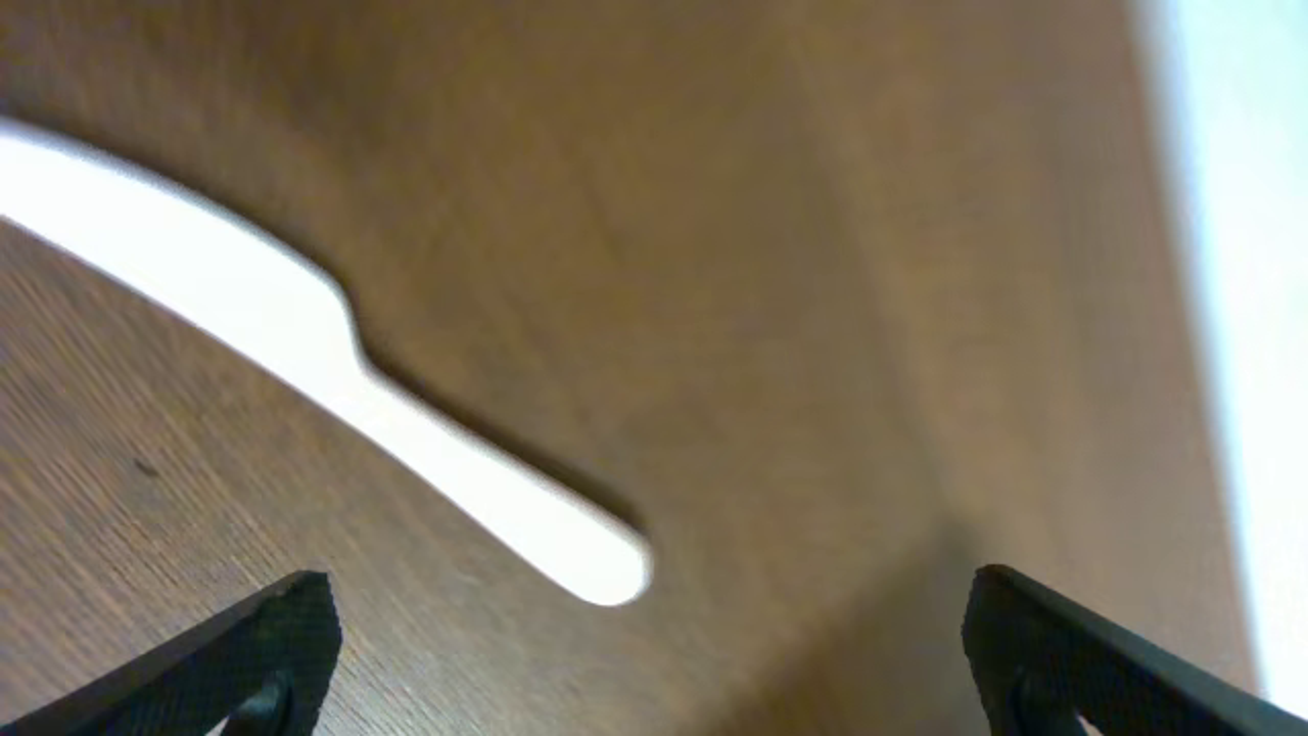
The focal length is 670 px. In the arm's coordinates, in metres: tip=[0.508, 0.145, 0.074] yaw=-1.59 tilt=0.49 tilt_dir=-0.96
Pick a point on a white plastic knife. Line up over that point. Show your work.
White plastic knife: at (103, 207)
Spot straight below the gripper: (524, 448)
Error right in the image ≈ -0.082 m
Error up in the image ≈ 0.057 m
Image right, in the arm's axes = (cos(yaw), sin(yaw)) = (cos(-1.59), sin(-1.59)) = (-0.019, -1.000)
Image up, in the arm's axes = (-sin(yaw), cos(yaw)) = (1.000, -0.019)
Move = error right × image right + error up × image up = -0.082 × (-0.019, -1.000) + 0.057 × (1.000, -0.019) = (0.059, 0.081) m
Target = tip + move = (0.508, 0.145) + (0.059, 0.081) = (0.567, 0.226) m
Length of the move = √(0.059² + 0.081²) = 0.100 m
Lined up before moving (within 0.02 m)? 0.100 ≥ 0.02, so no
